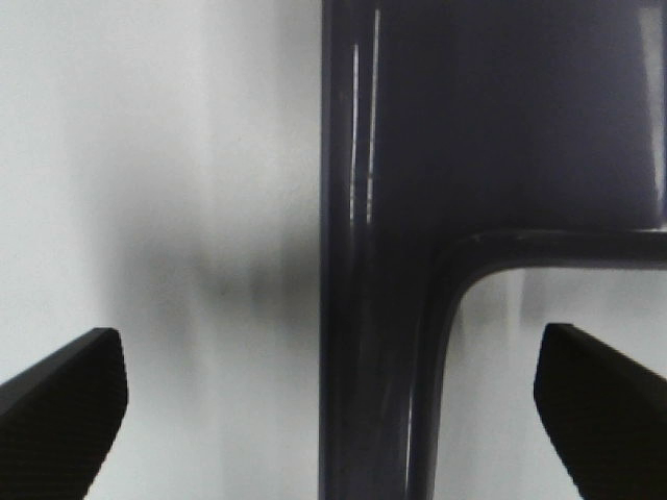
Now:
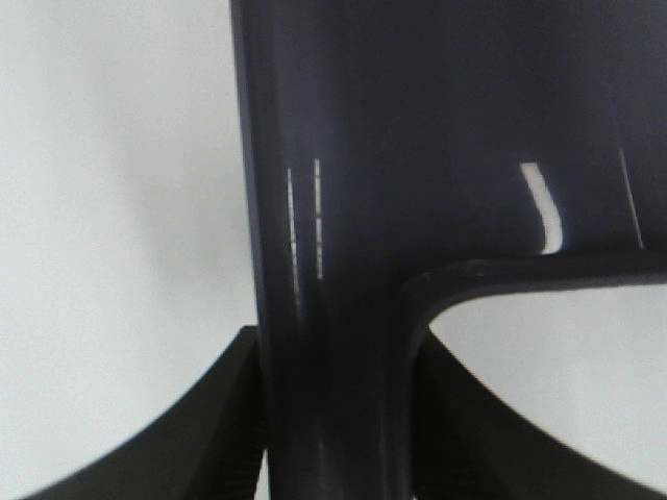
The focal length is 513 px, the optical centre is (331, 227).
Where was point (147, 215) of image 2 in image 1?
[121, 265]
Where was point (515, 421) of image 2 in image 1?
on the gripper
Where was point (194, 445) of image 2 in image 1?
on the gripper
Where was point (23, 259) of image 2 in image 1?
out of view
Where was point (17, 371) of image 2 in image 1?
out of view
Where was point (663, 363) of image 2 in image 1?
out of view
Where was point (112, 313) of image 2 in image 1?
hidden
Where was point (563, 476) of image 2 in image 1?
on the gripper
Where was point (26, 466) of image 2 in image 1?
out of view
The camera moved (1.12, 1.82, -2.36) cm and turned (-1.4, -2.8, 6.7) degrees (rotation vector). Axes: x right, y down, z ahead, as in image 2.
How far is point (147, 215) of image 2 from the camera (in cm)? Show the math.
Same point in image 1: (121, 265)
Lens distortion: small
With the camera's turn undone = (121, 265) rotated by (1.4, 2.8, -6.7) degrees = (155, 274)
Parallax in y = 274 − 215 = 59 px
Pixels from centre = 274 − 227 = 47 px
Depth = (focal length × move down − pixels from centre × move ahead) ÷ parallax = (513 × 1.82 − 47 × (-2.36)) ÷ 59 = (933.66 − (-110.92)) ÷ 59 = 1044.58 ÷ 59 = 17.7 cm
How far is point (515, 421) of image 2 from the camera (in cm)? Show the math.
Same point in image 1: it moves with the camera, so can't triangulate
Depth by eye ≈ 7.9 cm
